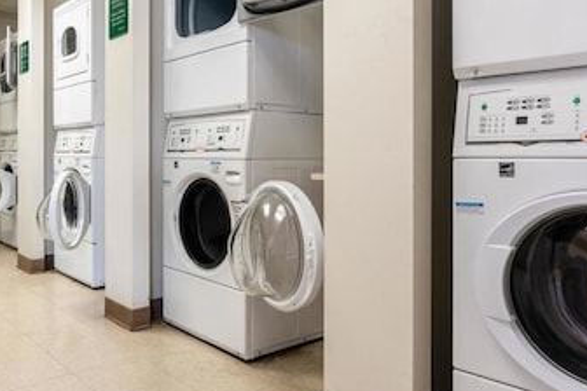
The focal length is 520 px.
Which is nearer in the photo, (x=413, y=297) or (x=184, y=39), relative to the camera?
(x=413, y=297)

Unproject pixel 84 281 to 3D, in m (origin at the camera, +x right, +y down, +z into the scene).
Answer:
(-1.58, 0.65, 3.79)

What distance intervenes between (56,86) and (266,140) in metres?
2.35

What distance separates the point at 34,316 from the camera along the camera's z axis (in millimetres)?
3049

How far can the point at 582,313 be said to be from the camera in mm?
1446

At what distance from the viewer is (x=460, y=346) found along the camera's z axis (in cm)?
160

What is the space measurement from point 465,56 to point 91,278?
3104 millimetres

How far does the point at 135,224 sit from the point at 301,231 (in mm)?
1321

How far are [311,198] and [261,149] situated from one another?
389 mm

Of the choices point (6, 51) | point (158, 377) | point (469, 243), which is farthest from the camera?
point (6, 51)

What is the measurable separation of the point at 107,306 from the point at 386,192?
2.13m

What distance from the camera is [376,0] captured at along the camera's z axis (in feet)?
5.34

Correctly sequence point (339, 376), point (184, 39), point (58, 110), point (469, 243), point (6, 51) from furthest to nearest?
point (6, 51) > point (58, 110) > point (184, 39) > point (339, 376) > point (469, 243)

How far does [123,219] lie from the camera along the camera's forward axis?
9.70 ft

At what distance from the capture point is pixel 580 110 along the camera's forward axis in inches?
53.4

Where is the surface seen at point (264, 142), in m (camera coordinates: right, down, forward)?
(-0.15, -0.26, 2.49)

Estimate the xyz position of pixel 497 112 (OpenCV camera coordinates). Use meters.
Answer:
(0.54, -0.23, 1.49)

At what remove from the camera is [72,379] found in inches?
88.3

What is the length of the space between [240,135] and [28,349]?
153 cm

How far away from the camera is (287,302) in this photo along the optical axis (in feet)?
6.60

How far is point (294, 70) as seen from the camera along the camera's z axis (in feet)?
8.58

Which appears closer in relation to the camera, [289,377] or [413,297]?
[413,297]

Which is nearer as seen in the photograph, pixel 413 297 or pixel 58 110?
pixel 413 297
